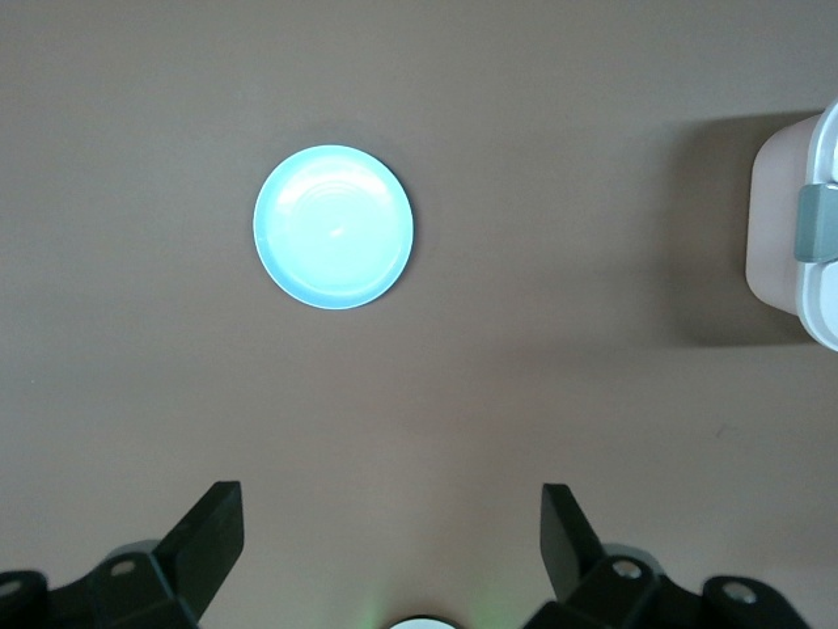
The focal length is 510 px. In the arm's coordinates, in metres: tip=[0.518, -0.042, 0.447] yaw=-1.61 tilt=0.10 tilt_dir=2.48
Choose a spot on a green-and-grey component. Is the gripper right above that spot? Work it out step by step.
Green-and-grey component: pixel (816, 243)
Going straight down, the gripper lands at: (436, 309)
Offset right in the picture ≈ 0.324 m
Offset up in the picture ≈ 0.076 m
Picture right, in the arm's axes = (cos(yaw), sin(yaw)) = (cos(-1.61), sin(-1.61)) = (-0.039, -0.999)
Picture up, in the arm's axes = (-sin(yaw), cos(yaw)) = (0.999, -0.039)
Move = offset right × picture right + offset up × picture up = 0.324 × (-0.039, -0.999) + 0.076 × (0.999, -0.039) = (0.063, -0.327) m
Target = tip + move = (0.518, -0.042) + (0.063, -0.327) = (0.581, -0.369) m
Distance to move = √(0.063² + (-0.327)²) = 0.333 m
Lined up (within 0.02 m)? 0.333 ≥ 0.02, so no
